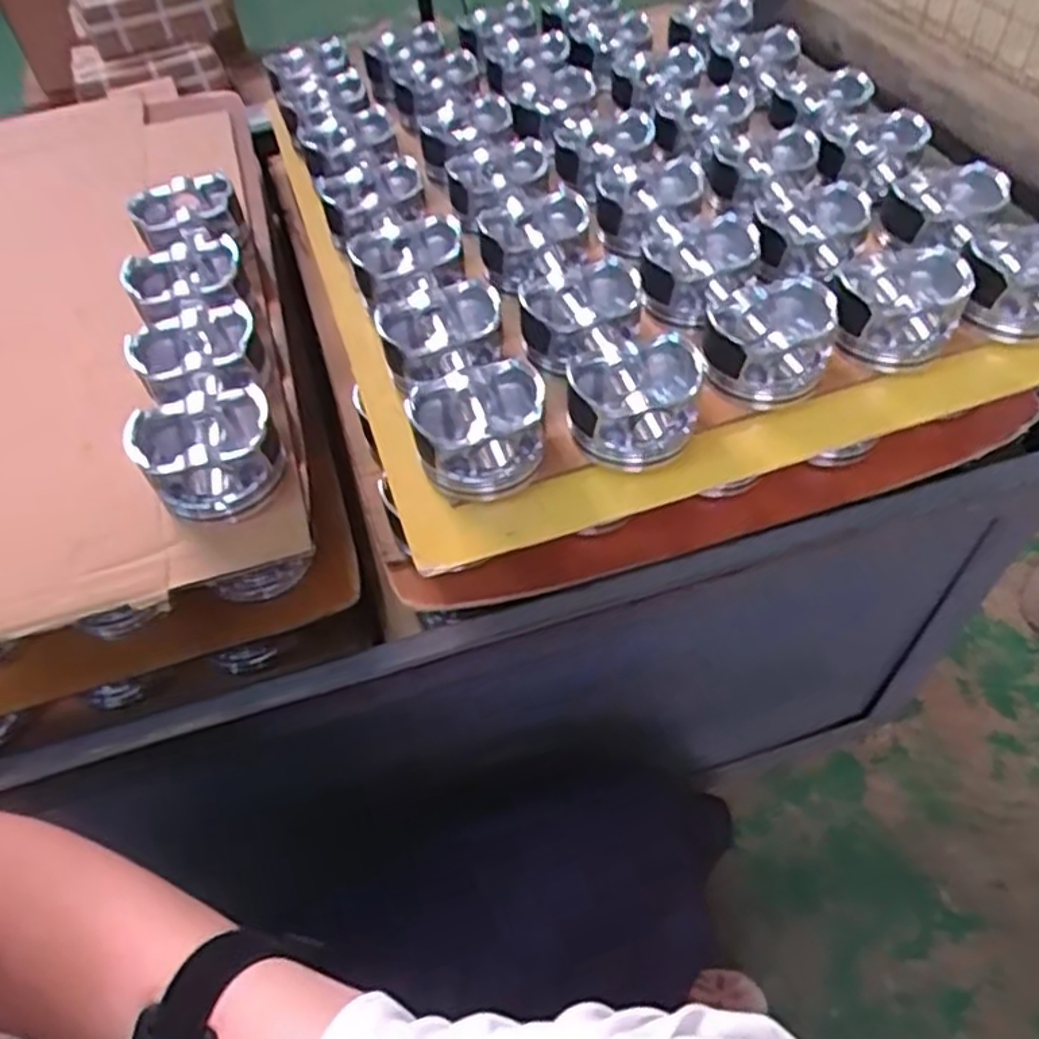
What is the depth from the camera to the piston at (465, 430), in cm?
51.9
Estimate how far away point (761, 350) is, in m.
0.53
